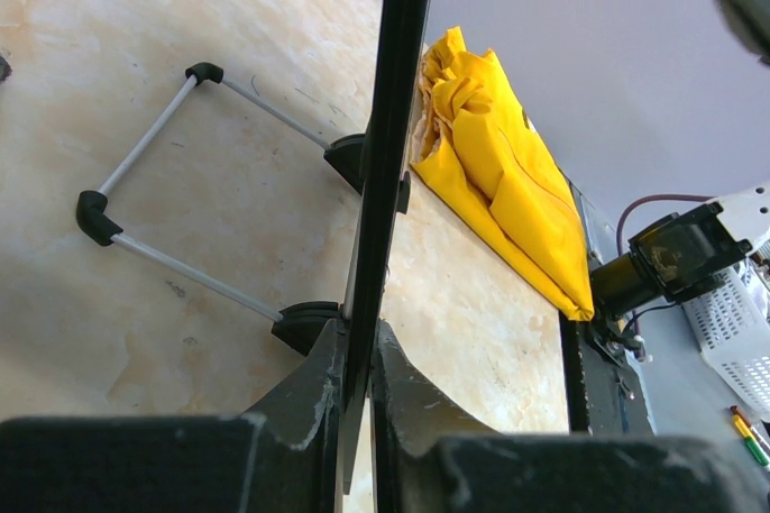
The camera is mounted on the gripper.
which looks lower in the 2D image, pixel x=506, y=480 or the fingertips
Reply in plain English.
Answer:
In the 2D image, pixel x=506, y=480 appears lower than the fingertips.
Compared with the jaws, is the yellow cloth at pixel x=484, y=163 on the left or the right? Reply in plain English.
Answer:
Pretty sure it's right.
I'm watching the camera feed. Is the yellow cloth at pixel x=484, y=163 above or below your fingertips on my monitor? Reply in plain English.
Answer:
In the picture, the yellow cloth at pixel x=484, y=163 is above the fingertips.
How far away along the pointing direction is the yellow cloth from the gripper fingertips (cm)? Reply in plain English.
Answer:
Approx. 27.1 centimetres.
